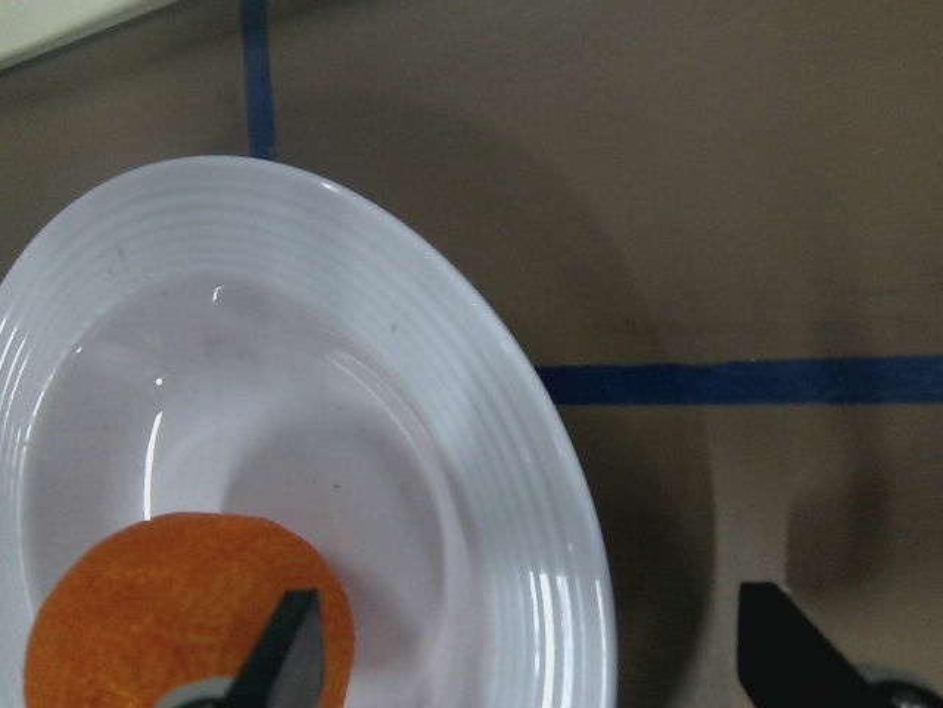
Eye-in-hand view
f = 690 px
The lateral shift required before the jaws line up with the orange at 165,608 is 3.1in to the left.
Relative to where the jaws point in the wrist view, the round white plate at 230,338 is 2.3in up.
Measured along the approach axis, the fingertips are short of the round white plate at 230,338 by 1.6in.
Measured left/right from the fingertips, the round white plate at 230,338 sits 3.2in to the left.
